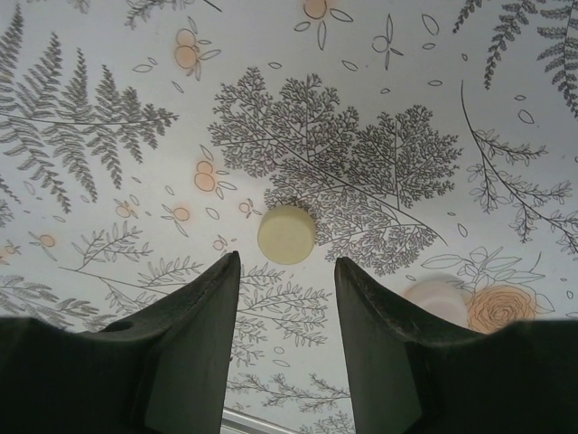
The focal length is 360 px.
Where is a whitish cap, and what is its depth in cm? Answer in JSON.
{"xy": [434, 294], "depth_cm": 19.8}
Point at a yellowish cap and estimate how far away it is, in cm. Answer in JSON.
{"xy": [287, 235], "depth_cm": 17.9}
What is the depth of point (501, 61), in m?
0.149
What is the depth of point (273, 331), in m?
0.221
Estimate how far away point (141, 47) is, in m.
0.161
